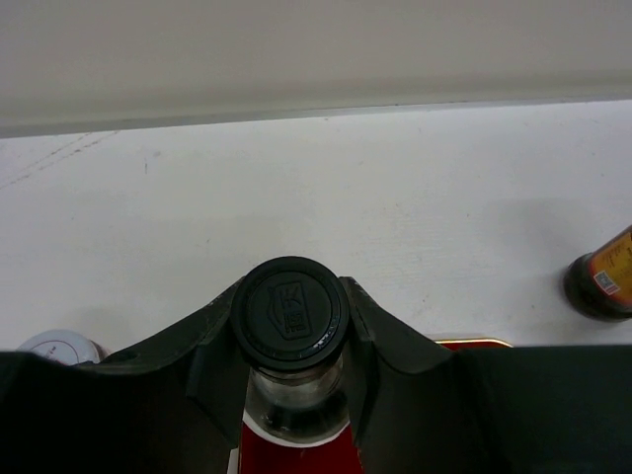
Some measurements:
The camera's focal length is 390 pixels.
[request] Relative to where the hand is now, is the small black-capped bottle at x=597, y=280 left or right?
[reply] right
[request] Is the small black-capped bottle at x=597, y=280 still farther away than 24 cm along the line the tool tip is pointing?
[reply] no
